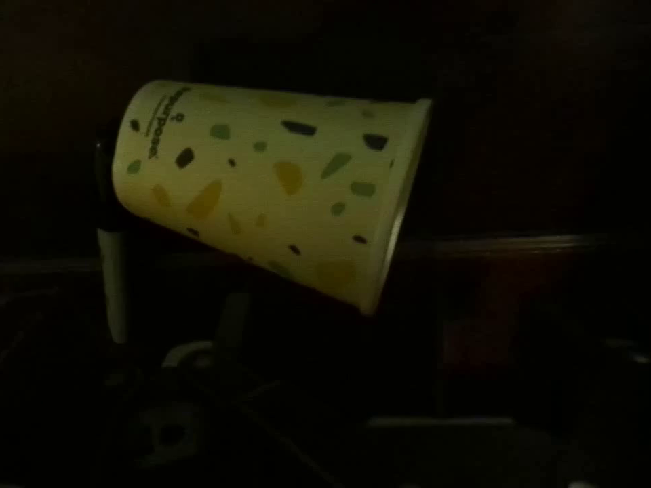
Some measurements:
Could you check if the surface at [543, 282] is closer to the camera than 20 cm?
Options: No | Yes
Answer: No
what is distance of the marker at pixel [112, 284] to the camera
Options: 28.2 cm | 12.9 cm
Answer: 28.2 cm
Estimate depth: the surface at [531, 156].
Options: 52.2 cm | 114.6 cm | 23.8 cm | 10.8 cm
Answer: 23.8 cm
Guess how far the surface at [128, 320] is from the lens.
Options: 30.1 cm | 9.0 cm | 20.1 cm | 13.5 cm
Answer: 30.1 cm
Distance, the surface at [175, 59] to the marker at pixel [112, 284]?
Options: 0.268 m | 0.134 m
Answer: 0.134 m
